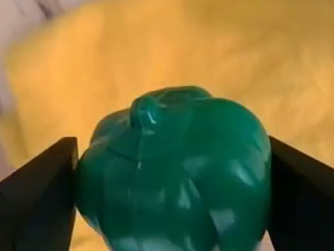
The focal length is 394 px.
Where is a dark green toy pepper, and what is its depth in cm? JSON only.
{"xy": [175, 189], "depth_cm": 8.0}
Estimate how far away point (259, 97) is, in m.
0.165
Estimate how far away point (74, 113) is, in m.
0.180
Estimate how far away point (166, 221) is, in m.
0.079
